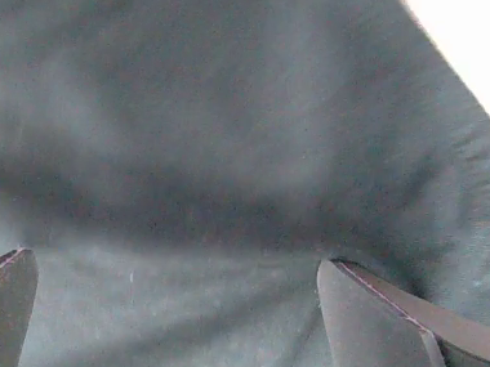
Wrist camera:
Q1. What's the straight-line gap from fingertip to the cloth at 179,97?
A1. 4.9 cm.

